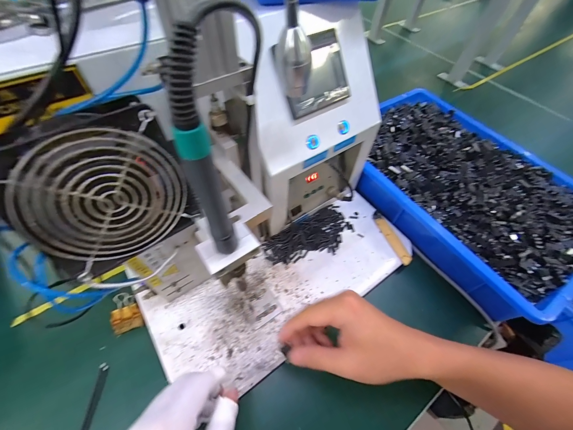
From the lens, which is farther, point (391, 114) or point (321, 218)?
point (391, 114)

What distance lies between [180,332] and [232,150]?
251 mm

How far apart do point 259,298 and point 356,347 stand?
0.15 meters

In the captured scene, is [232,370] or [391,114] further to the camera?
[391,114]

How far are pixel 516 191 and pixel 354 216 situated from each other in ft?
0.88

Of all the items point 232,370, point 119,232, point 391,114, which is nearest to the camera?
point 119,232

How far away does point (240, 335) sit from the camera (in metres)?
0.34

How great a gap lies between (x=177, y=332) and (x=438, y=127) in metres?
0.58

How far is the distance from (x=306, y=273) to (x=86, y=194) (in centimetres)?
28.6

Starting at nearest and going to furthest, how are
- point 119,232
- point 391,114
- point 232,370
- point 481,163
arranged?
1. point 119,232
2. point 232,370
3. point 481,163
4. point 391,114

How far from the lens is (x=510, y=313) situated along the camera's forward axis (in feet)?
1.07

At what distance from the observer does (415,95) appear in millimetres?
572

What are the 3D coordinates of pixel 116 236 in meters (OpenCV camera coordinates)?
(-0.148, 0.019, 0.221)

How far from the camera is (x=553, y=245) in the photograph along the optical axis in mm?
362

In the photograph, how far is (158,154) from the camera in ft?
0.69

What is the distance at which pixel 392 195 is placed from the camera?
1.355ft

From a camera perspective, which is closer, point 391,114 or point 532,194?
point 532,194

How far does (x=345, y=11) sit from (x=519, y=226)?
1.256ft

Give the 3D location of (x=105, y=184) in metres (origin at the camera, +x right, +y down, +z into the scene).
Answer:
(-0.140, -0.024, 0.197)

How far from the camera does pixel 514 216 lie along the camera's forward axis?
387mm

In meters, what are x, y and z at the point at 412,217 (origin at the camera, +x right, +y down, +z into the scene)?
(0.196, 0.004, 0.397)

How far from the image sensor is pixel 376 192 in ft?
1.45

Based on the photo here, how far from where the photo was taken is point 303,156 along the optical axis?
12.14 inches
